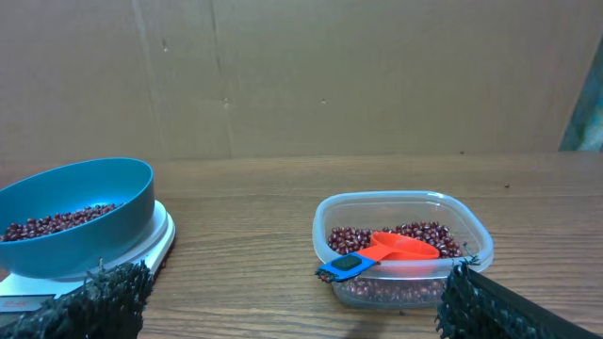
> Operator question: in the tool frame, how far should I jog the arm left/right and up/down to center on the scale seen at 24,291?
left by 279 millimeters / down by 169 millimeters
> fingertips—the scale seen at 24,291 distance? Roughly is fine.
361 millimeters
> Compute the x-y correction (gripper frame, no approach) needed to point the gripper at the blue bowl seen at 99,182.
left by 263 millimeters / down by 110 millimeters
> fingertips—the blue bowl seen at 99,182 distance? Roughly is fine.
399 millimeters
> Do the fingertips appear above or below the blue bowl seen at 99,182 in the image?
below
